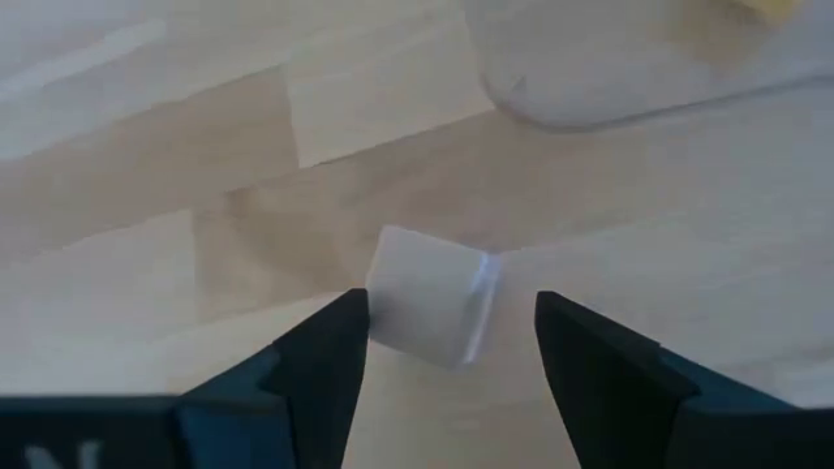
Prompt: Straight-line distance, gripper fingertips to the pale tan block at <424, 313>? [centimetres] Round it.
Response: 1 cm.

